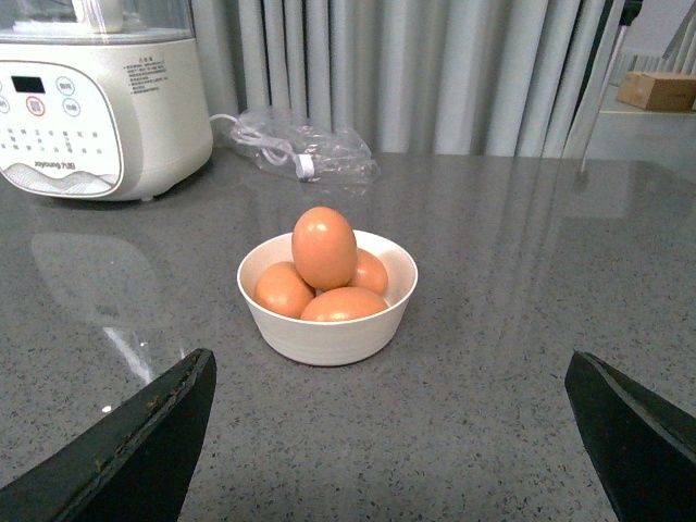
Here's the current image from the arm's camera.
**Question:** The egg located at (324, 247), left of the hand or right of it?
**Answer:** Left for the egg located at (324, 247).

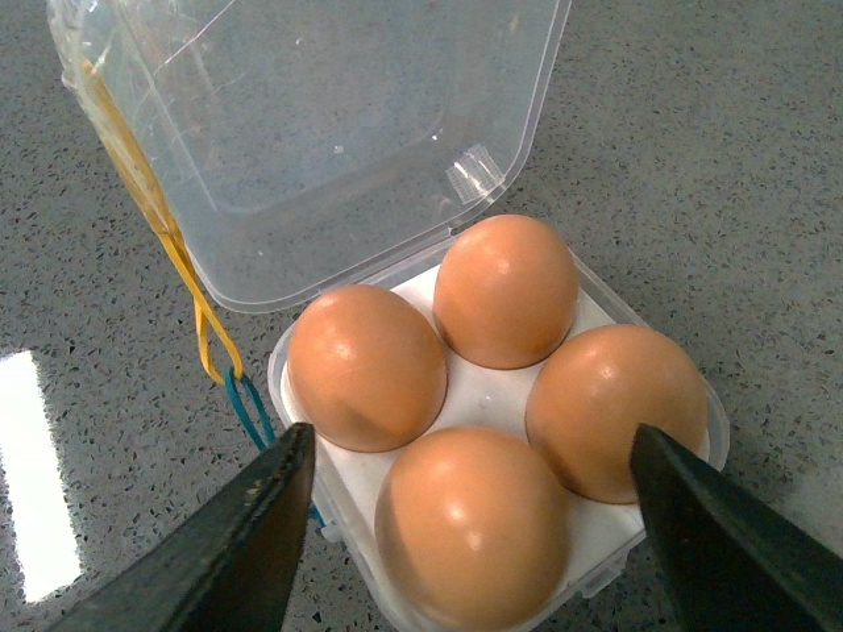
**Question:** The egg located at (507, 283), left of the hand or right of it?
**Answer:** Right for the egg located at (507, 283).

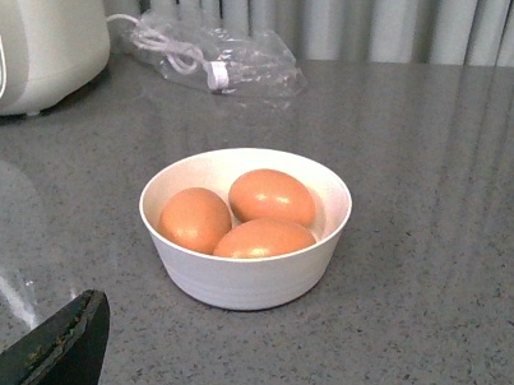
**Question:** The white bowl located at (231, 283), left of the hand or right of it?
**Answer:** Left for the white bowl located at (231, 283).

